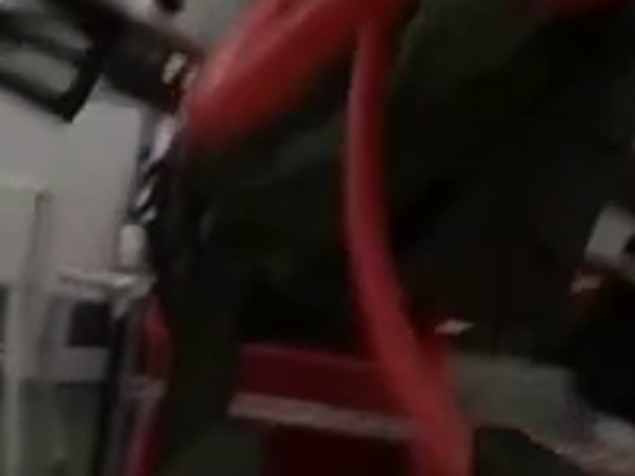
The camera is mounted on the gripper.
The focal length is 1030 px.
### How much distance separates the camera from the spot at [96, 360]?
Estimated at 199.3in.

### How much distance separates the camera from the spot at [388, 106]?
Estimated at 5.8in.

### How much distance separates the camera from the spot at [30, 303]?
Estimated at 189.3in.

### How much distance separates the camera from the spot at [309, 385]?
Estimated at 77.2in.

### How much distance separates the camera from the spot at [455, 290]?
Estimated at 6.8in.

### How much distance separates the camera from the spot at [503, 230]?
Estimated at 6.4in.

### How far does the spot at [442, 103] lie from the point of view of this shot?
It's roughly 5.5in from the lens.

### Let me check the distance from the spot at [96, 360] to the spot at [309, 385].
Estimated: 130.0in.

